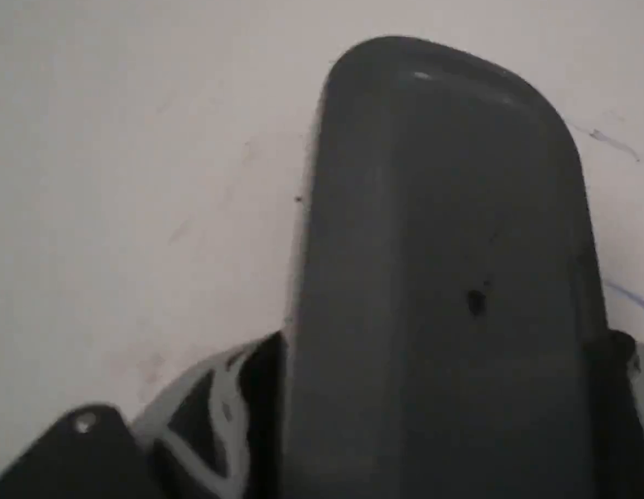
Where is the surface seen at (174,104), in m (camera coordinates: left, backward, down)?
(0.035, -0.128, -0.033)

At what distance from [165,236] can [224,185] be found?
1.7 centimetres

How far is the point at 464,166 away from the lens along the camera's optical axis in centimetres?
9.2

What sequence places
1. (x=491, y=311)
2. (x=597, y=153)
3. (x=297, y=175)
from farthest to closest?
(x=597, y=153) → (x=297, y=175) → (x=491, y=311)

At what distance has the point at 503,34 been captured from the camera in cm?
17.4

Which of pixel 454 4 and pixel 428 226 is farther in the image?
pixel 454 4

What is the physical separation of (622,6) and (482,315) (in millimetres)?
208

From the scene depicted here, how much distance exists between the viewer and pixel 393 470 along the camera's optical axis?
0.236 feet

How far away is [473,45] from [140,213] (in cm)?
11.7

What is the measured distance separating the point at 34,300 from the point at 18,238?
1.3 cm

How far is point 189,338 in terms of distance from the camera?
4.27 inches

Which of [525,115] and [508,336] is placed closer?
[508,336]

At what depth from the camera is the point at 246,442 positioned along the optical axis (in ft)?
0.266

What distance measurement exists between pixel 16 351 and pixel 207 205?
0.148ft

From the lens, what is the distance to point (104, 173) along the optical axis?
117 millimetres

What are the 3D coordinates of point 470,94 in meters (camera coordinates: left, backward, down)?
(-0.028, -0.100, -0.030)

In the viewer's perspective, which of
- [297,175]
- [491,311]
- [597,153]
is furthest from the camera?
[597,153]

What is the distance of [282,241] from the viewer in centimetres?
12.1

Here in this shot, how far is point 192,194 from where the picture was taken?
12.0 centimetres

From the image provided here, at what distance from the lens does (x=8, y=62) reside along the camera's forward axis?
120 mm

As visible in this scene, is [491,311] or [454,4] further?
[454,4]

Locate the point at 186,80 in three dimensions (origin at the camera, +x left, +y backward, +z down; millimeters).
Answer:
(33, -131, -40)

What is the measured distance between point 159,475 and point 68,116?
0.079m
